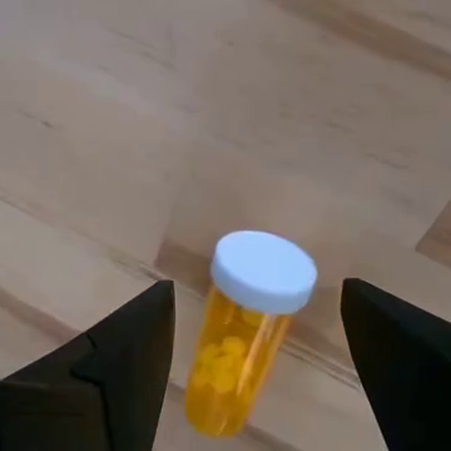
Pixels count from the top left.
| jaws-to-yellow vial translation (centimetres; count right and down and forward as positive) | -0.1, -0.8, -0.4 |
